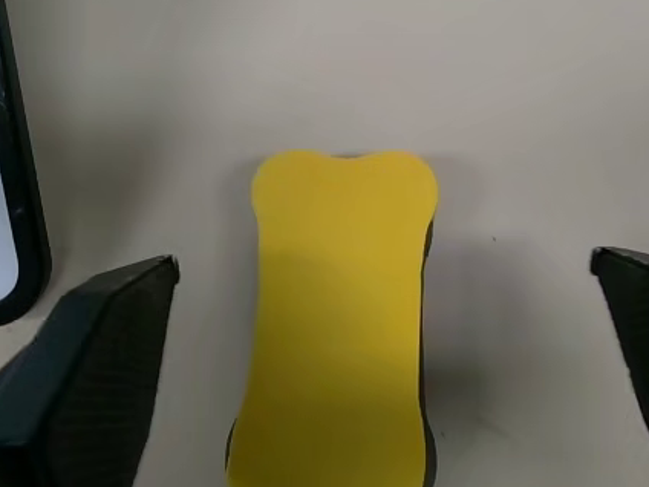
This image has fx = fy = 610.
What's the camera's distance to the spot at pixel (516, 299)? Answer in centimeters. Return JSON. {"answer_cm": 12.9}
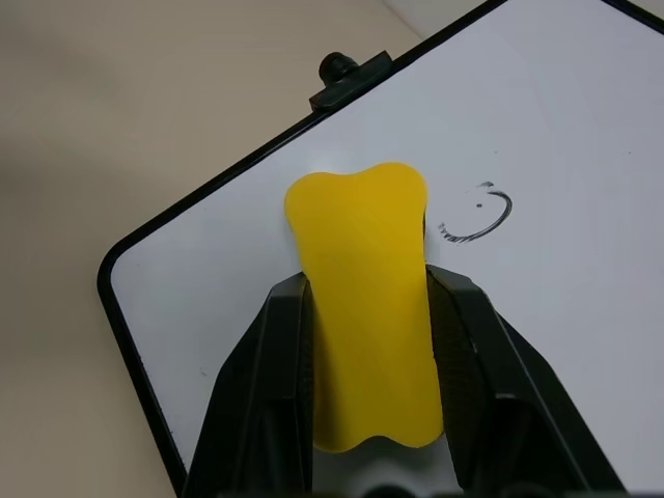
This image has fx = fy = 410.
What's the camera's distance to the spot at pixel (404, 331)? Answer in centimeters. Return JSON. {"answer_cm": 9.0}
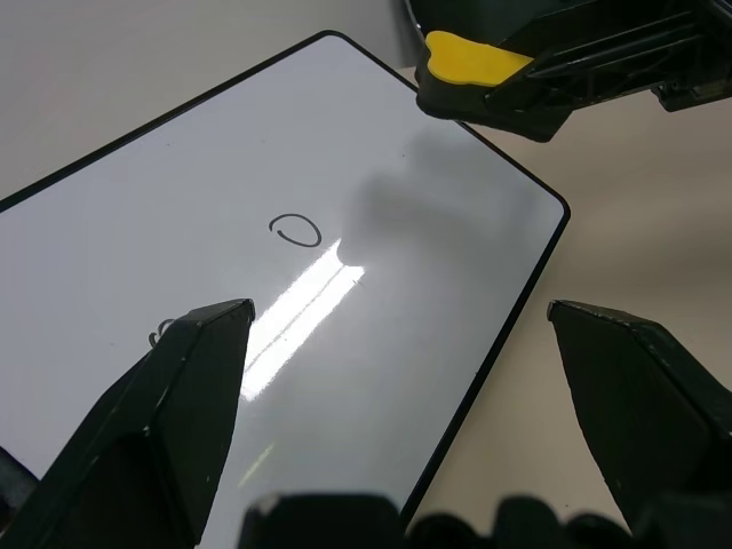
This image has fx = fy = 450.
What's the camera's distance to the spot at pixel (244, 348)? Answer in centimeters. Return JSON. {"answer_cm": 10.1}
